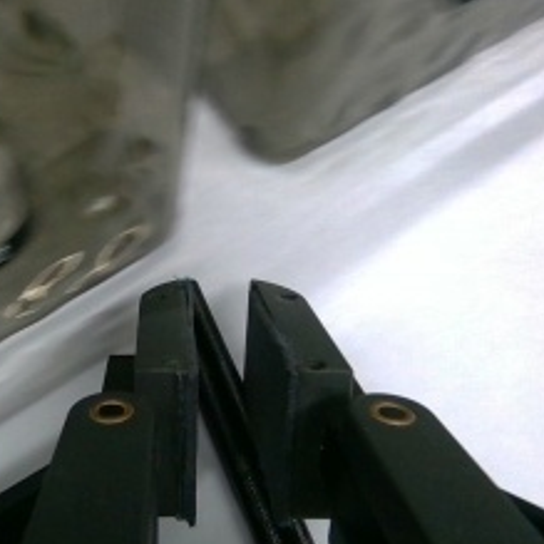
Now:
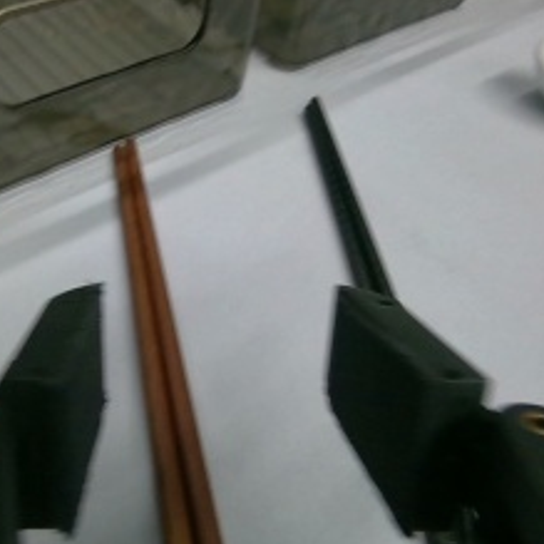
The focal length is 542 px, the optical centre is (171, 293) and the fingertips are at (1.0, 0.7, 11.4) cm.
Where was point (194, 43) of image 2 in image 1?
[18, 243]
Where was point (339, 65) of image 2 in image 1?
[380, 141]
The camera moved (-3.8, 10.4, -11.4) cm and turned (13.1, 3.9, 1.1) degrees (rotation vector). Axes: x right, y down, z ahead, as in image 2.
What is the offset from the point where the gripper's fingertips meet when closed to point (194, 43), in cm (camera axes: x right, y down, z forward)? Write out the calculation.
In image 1: (18, 243)
Lens distortion: small
Without the rotation = (18, 243) rotated by (-13.1, -3.9, -1.1) degrees = (-24, 371)
Parallax in y = 371 - 43 = 328 px
Pixels from centre = 371 - 293 = 78 px
Depth = (focal length * move down - pixels from centre * move ahead) / parallax = (542 * 10.4 - 78 * (-11.4)) / 328 = (5636.8 - (-889.2)) / 328 = 6526 / 328 = 19.9 cm
Right of the camera = (x - centre x) * depth / focal length = (194 - 171) * 19.9 / 542 = 0.8 cm
Down from the camera = (y - centre y) * depth / focal length = (43 - 293) * 19.9 / 542 = -9.2 cm
Offset = (right, down, depth) - fingertips = (0.8, -9.2, 19.9) - (1.0, 0.7, 11.4) = (-0.2, -9.9, 8.5) cm
Between the fingers? no
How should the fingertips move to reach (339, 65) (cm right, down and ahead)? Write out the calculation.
In image 1: (380, 141)
Lens distortion: small
Without the rotation = (380, 141) rotated by (-13.1, -3.9, -1.1) degrees = (330, 267)
Parallax in y = 267 - 65 = 202 px
Pixels from centre = 267 - 293 = -26 px
Depth = (focal length * move down - pixels from centre * move ahead) / parallax = (542 * 10.4 - (-26) * (-11.4)) / 202 = (5636.8 - 296.4) / 202 = 5340.4 / 202 = 26.4 cm
Right of the camera = (x - centre x) * depth / focal length = (339 - 171) * 26.4 / 542 = 8.2 cm
Down from the camera = (y - centre y) * depth / focal length = (65 - 293) * 26.4 / 542 = -11.1 cm
Offset = (right, down, depth) - fingertips = (8.2, -11.1, 26.4) - (1.0, 0.7, 11.4) = (7.2, -11.8, 15.0) cm
Between the fingers? no
